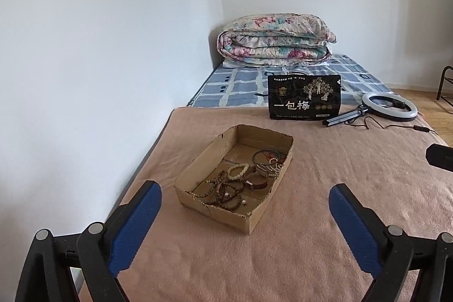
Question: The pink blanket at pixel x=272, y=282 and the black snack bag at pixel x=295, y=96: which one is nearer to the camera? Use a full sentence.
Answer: For the pink blanket at pixel x=272, y=282 versus the black snack bag at pixel x=295, y=96, closer to the camera is the pink blanket.

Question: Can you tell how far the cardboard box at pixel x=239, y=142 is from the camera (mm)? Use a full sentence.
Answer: From the lens, the cardboard box at pixel x=239, y=142 is about 596 mm away.

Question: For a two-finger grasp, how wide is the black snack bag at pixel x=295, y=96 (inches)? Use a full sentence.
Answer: The true width of the black snack bag at pixel x=295, y=96 is 5.7 in.

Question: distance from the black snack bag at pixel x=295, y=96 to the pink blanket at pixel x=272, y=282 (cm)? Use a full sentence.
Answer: A string stretched from the black snack bag at pixel x=295, y=96 to the pink blanket at pixel x=272, y=282 would measure 53.3 cm.

